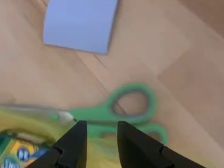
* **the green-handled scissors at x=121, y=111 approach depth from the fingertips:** 9.1 centimeters
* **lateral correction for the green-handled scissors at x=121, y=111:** right: 2.6 centimeters
